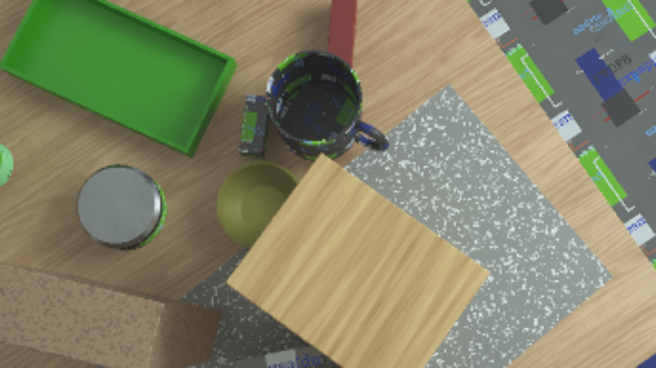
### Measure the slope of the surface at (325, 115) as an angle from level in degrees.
0

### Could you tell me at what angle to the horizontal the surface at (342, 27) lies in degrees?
0

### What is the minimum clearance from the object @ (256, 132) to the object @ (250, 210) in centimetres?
1

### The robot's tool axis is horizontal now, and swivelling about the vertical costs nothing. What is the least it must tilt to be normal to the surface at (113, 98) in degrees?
90

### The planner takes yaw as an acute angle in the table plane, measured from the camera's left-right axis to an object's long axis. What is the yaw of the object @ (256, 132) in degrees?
82

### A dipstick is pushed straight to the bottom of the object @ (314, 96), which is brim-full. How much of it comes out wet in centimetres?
9

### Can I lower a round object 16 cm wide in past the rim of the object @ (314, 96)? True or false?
False

